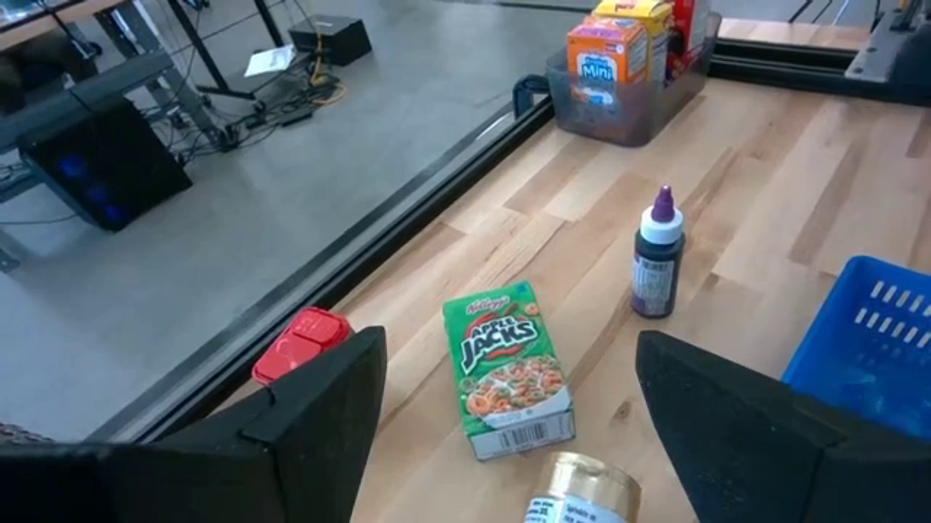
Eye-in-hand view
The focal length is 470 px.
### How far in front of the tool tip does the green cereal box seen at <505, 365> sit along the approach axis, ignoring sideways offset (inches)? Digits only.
7.5

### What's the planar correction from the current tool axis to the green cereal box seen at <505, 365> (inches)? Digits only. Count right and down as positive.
(0.6, 4.8)

